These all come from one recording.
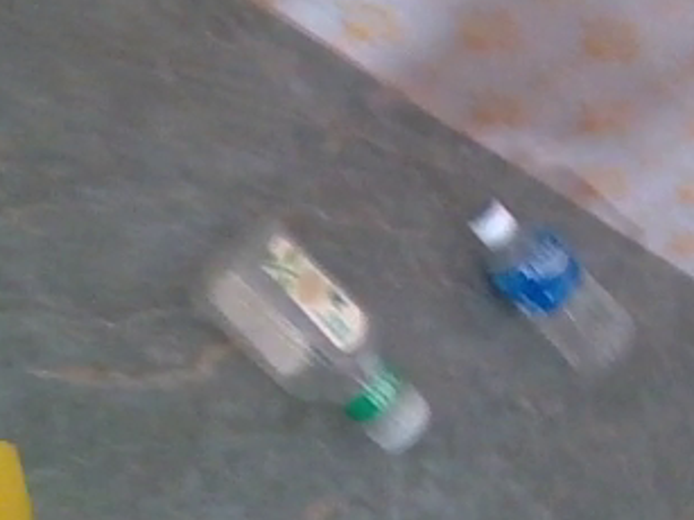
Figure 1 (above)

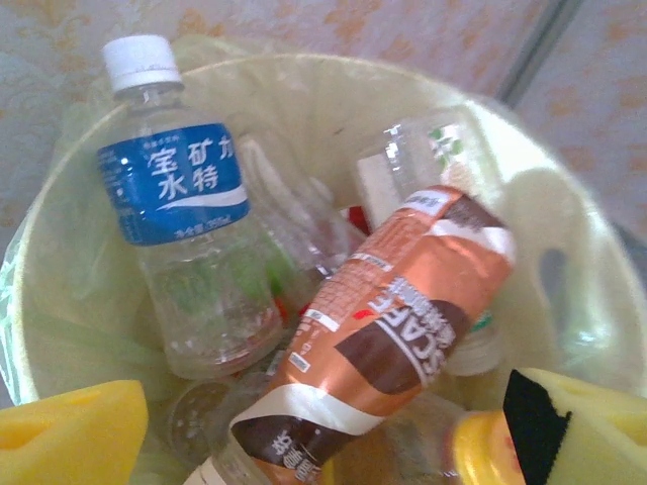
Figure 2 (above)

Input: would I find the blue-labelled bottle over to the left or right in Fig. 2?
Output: Left.
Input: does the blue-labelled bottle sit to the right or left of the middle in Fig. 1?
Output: Right.
